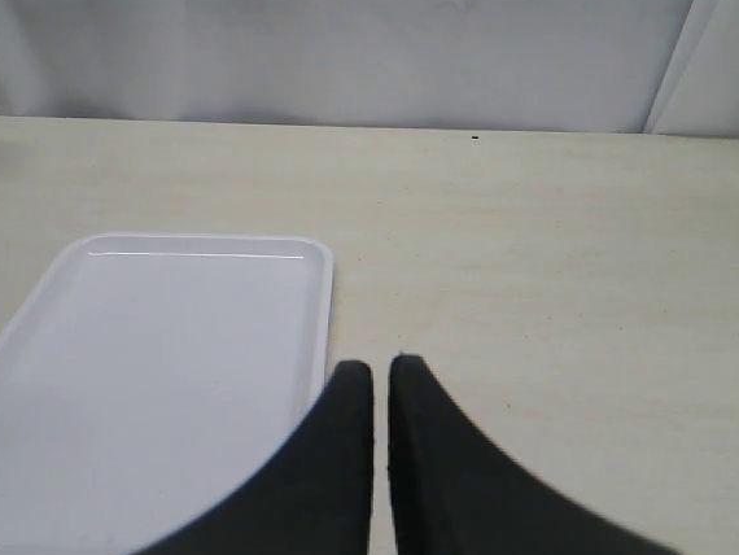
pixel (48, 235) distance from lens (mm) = 519
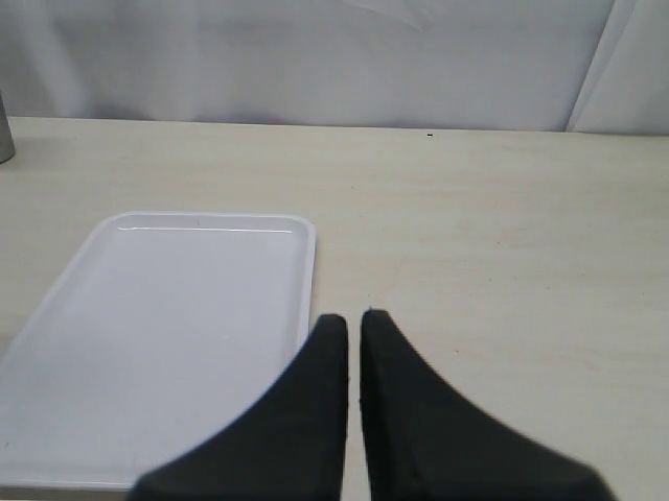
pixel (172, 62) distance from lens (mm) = 703
